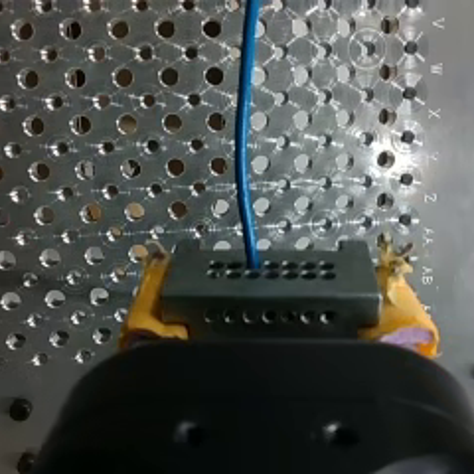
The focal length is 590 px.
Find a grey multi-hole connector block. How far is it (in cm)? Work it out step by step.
Position in the image: (309, 297)
Opposite edges: (162, 290), (378, 290)
Span in pixels = 378 - 162 = 216 px
Real span ~ 4.2 cm
Distance from the camera = focal length * real span / span in pixels = 590 * 4.2 / 216 = 11.5 cm
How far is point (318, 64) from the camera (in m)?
0.273
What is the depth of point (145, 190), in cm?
27.6
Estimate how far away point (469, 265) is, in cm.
30.4
